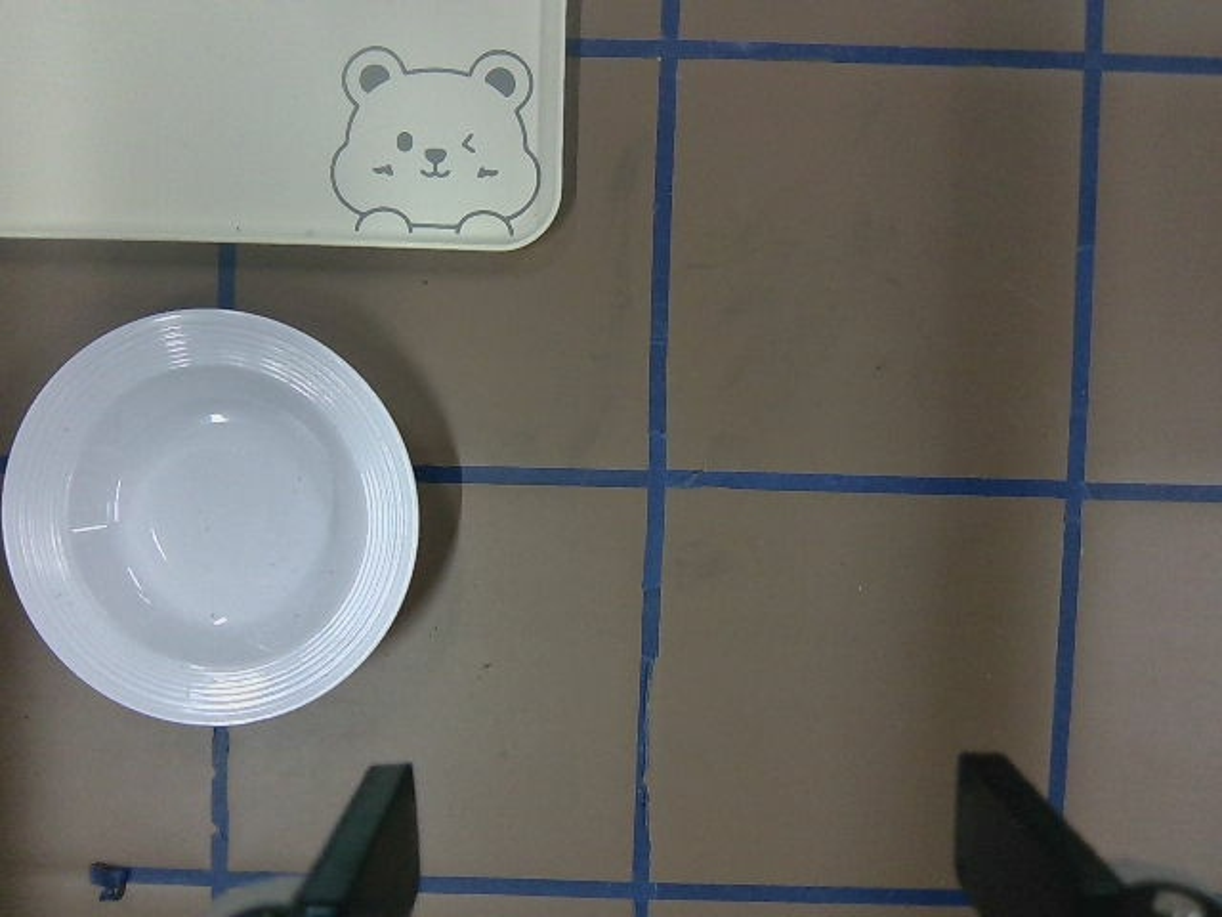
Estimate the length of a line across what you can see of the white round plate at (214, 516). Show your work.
True size ~ 22.3 cm
Edges: (210, 310), (210, 725)
Size in pixels = 725 - 310 = 415 px
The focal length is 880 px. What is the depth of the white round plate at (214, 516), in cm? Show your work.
Distance = focal length * true size / size in pixels = 880 * 22.3 / 415 = 47.3 cm
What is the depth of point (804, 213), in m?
0.493
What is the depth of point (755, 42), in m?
0.490
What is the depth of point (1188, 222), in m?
0.494
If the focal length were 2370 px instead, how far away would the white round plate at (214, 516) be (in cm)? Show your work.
Distance = focal length * true size / size in pixels = 2370 * 22.3 / 415 = 127.4 cm
